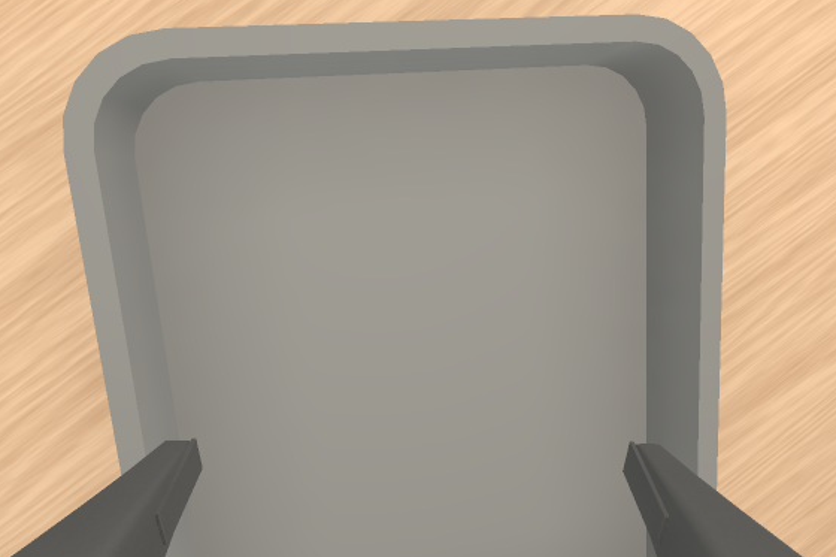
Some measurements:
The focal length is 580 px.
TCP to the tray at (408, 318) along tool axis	6 cm.
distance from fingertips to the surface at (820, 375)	17 cm.
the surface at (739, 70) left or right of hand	Right.
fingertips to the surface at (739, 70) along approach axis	10 cm.
